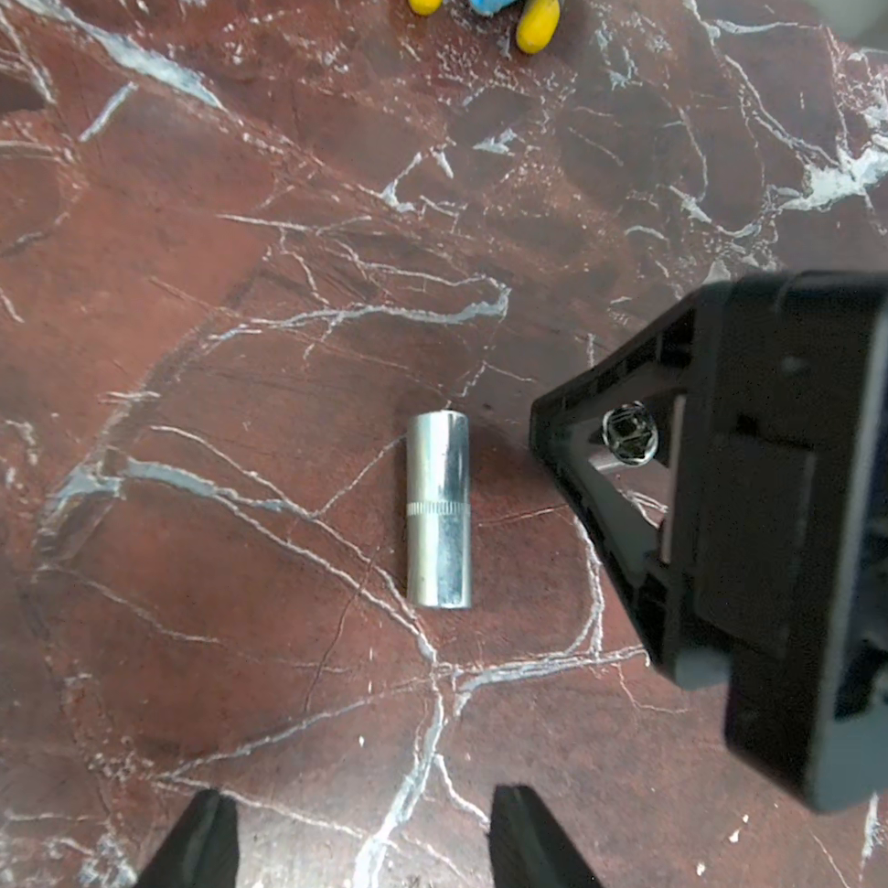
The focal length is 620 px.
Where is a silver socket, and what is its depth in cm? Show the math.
Position in the image: (440, 525)
Edges: (438, 411), (438, 607)
Size in the image = 607 − 411 = 196 px
Physical size ≈ 4.7 cm
Distance = focal length × physical size / size in the image = 620 × 4.7 / 196 = 14.9 cm
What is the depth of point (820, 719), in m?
0.08
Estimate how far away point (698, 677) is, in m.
0.11
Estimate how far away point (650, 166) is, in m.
0.22
